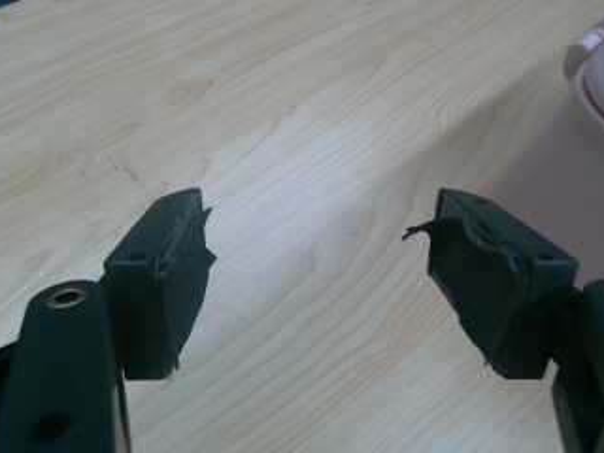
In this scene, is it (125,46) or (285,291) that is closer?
(285,291)

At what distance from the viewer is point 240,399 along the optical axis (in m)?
0.21

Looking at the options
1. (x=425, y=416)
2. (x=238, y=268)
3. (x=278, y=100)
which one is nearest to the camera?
(x=425, y=416)

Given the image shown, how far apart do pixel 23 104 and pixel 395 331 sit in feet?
1.00

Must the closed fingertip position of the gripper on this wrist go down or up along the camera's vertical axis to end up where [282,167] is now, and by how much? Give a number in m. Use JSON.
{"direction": "up", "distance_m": 0.049}

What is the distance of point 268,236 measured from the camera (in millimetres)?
261

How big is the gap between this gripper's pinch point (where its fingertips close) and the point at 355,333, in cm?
13.6

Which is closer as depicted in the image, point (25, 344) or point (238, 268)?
point (25, 344)

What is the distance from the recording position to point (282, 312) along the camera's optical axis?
0.24 meters

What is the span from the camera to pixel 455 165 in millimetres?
300

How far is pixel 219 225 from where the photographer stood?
0.857 ft

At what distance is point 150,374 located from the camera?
81 mm

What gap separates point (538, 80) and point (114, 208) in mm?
353

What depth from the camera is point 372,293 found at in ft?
0.81

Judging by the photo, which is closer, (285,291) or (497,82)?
(285,291)

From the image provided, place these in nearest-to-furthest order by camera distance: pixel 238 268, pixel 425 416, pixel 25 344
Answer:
pixel 25 344
pixel 425 416
pixel 238 268

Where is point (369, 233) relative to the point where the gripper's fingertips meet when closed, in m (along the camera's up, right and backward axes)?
(0.003, 0.037, -0.154)

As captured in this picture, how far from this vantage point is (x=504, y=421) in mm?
221

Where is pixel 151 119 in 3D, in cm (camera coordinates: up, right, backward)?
(7.9, -11.1, -29.8)

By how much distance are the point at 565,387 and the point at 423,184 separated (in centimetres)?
23.0

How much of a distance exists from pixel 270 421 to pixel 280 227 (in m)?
0.11

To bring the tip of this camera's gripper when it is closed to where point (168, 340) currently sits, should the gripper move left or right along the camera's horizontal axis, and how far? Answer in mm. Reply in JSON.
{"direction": "left", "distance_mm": 32}

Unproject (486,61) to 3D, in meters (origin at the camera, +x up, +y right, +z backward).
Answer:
(0.143, 0.159, -0.358)

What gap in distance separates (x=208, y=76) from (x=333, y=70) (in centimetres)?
10.1

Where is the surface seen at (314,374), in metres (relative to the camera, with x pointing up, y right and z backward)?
(-0.081, 0.006, -0.223)

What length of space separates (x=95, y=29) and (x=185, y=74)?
9.6 centimetres

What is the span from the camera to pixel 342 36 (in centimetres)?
35.8
